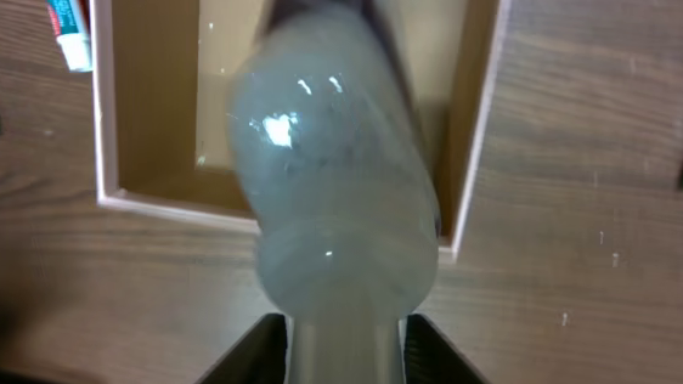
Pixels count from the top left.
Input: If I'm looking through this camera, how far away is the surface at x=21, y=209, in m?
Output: 0.331 m, roughly.
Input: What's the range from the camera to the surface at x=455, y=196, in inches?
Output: Roughly 7.7 in from the viewpoint.
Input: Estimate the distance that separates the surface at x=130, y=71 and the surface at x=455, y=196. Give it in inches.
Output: 7.1 in or so.
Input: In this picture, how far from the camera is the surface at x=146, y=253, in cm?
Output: 32.7 cm.
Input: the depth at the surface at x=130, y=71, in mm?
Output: Close to 208 mm.
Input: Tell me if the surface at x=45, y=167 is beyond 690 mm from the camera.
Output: No.
